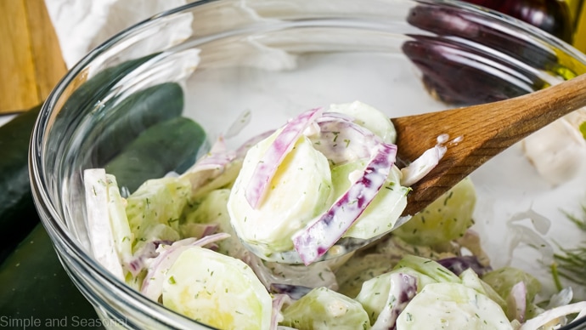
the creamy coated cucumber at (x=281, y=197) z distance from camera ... 38.8 cm.
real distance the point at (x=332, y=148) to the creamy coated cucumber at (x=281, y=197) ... 3.7 cm.
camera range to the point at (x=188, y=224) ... 44.9 cm.
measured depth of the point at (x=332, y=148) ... 41.4 cm.
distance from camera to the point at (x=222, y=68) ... 50.2 cm.
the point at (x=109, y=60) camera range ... 45.7 cm.
